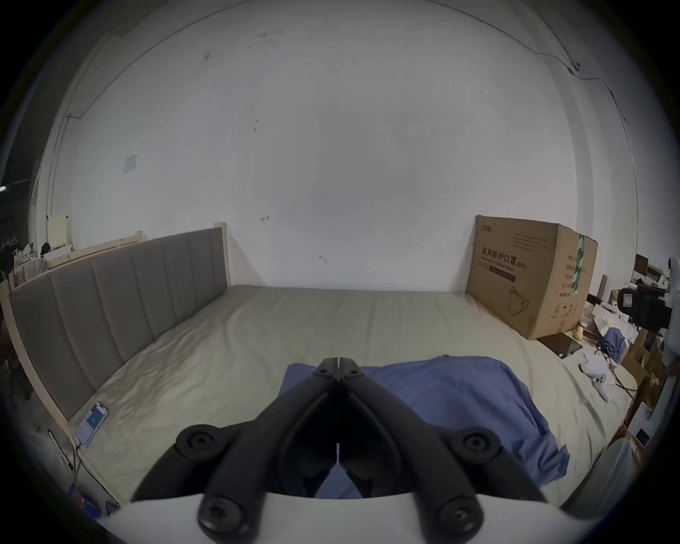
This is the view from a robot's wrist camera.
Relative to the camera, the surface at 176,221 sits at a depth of 1034 millimeters.
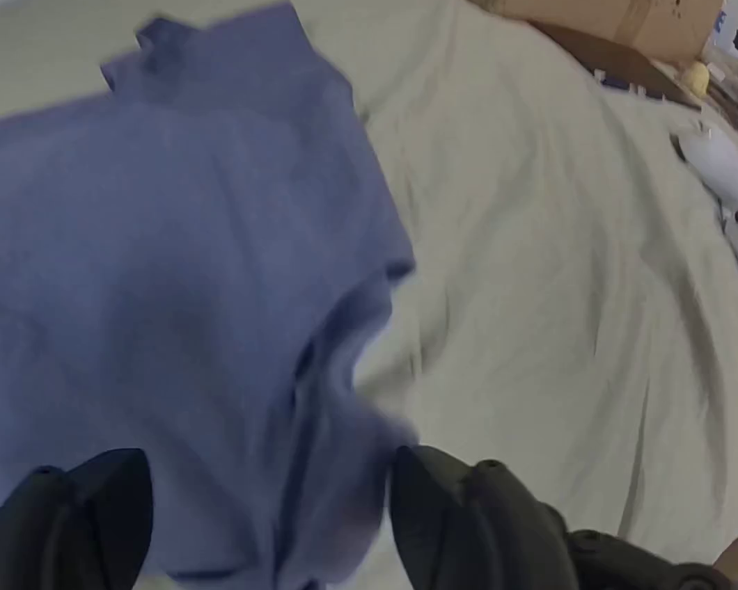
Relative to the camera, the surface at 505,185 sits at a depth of 256 millimeters.
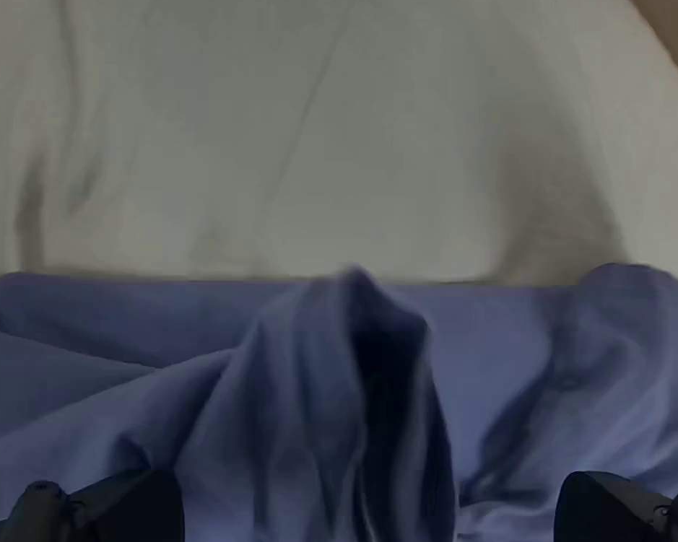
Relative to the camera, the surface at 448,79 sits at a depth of 240 millimeters.
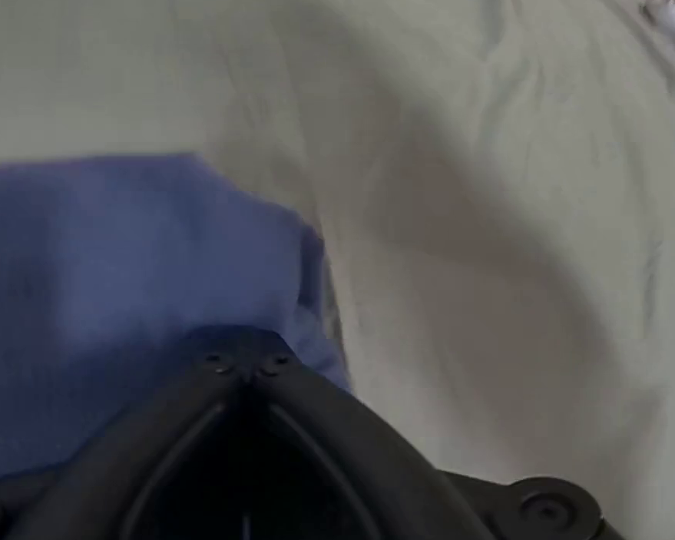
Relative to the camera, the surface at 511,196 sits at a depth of 202 millimeters.
